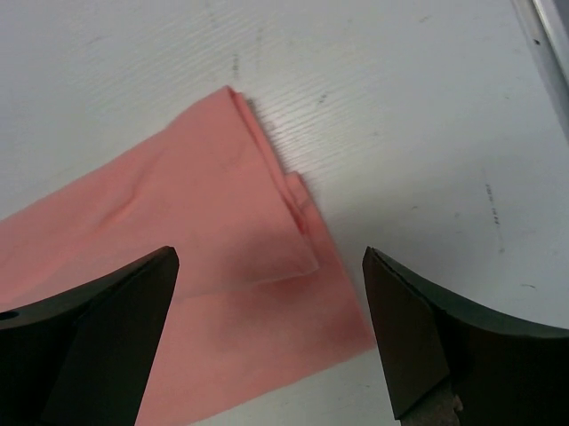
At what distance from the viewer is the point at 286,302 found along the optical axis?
0.775 ft

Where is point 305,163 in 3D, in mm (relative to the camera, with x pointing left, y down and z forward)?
(-13, -35, 226)

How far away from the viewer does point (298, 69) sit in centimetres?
22.0

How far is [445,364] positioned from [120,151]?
23.1 cm

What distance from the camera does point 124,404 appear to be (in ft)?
0.334

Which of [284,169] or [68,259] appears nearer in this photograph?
[284,169]

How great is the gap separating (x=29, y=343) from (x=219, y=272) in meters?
0.175

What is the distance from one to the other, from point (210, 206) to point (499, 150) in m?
0.187

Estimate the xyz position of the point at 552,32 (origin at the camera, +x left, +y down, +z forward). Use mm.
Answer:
(-166, -116, 214)

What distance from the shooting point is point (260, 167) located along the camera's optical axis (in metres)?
0.226

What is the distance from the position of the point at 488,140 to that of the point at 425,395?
7.16 inches

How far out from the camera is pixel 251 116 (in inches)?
8.75

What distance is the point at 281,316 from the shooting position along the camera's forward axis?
23.8 cm

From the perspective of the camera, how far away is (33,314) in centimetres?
7.7

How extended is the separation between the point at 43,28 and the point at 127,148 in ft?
0.320

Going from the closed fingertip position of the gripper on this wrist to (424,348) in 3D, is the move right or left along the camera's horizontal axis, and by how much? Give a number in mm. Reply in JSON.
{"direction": "right", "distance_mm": 42}

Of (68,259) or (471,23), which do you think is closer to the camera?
(471,23)

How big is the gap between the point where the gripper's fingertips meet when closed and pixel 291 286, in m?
0.091

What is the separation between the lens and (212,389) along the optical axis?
0.816ft

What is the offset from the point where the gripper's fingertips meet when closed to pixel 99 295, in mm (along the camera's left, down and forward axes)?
(42, 4, -59)

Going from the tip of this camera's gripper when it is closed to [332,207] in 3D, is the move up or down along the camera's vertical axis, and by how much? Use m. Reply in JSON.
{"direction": "up", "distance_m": 0.024}

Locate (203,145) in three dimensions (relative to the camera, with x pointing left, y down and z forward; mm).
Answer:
(53, -47, 227)

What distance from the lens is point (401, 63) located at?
21.4cm

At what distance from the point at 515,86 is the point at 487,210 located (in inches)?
3.04
